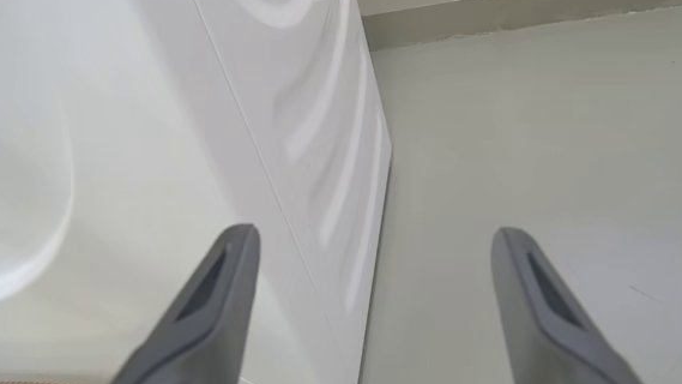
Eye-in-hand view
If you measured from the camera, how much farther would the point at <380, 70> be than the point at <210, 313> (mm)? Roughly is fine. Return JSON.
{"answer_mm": 941}
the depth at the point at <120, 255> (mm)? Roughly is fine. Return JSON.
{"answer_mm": 405}
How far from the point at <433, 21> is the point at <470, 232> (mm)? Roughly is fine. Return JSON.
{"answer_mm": 466}
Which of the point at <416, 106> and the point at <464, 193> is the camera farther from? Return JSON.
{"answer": "point at <416, 106>"}
